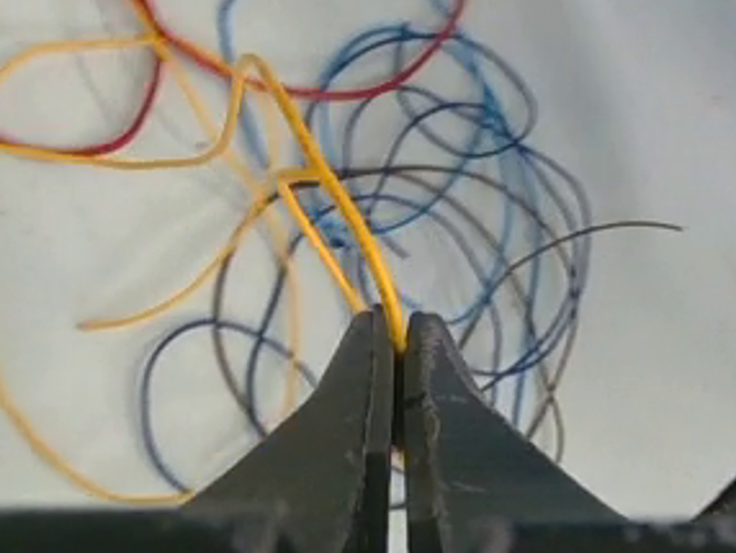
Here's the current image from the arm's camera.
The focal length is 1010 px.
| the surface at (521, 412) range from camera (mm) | 415 |
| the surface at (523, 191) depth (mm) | 419 |
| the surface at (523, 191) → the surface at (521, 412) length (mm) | 92 |
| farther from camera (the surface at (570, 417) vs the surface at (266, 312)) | surface at (570, 417) |
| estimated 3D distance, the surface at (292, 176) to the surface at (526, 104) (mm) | 117 |
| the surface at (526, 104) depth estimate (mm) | 422 |
